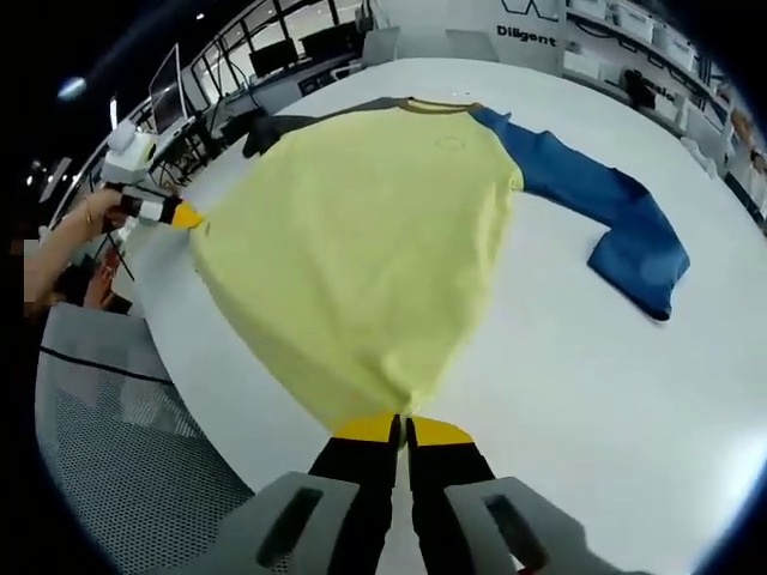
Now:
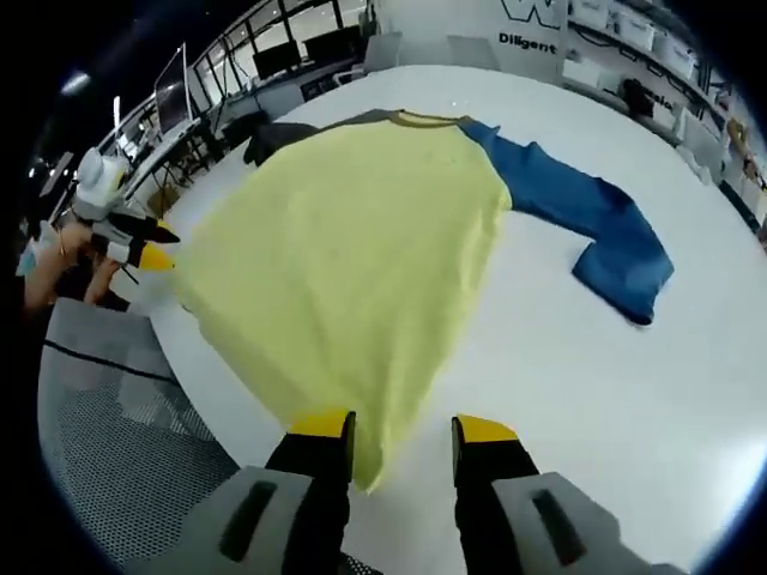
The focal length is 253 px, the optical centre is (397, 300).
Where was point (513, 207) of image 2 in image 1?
[525, 188]
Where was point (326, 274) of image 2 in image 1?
[333, 256]
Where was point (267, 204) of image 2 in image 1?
[273, 189]
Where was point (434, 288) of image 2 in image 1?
[448, 269]
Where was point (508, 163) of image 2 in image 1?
[521, 148]
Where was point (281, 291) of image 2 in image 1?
[285, 274]
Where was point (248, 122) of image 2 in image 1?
[248, 119]
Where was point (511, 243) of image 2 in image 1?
[526, 226]
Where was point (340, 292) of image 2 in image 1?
[348, 274]
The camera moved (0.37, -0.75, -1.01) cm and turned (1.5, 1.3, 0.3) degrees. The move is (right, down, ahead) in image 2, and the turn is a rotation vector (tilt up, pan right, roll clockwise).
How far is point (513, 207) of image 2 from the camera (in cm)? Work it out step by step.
In image 1: (525, 188)
Lens distortion: too large to triangulate
Estimated depth ≈ 20.6 cm
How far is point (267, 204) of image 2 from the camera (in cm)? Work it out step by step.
In image 1: (273, 189)
Lens distortion: too large to triangulate
Estimated depth ≈ 25.6 cm
